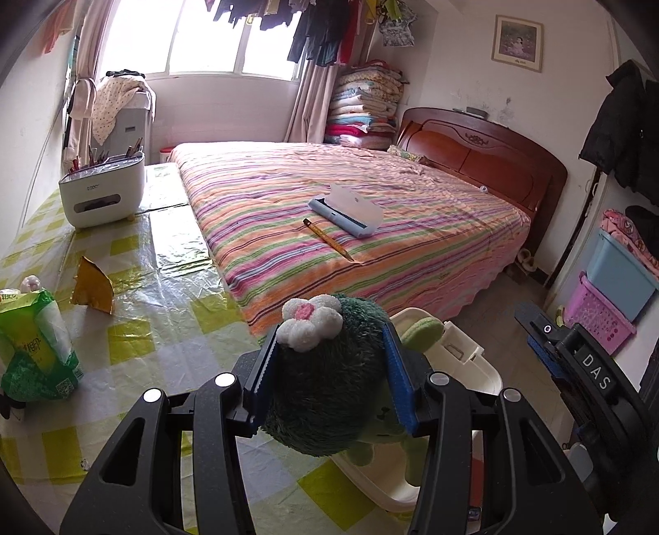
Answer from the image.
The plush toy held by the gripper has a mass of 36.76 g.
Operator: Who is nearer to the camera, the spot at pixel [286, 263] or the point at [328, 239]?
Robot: spot at pixel [286, 263]
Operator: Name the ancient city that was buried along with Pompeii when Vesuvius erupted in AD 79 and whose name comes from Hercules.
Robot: Herculaneum
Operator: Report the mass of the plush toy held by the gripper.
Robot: The plush toy has a mass of 36.76 g.
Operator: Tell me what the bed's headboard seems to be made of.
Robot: The headboard seems to be made of dark, reddish-brown wood.
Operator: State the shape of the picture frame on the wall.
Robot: Rectangular
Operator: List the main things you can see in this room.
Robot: Bed, table, plush toy, folded bedding, hanging clothes, framed picture, baskets
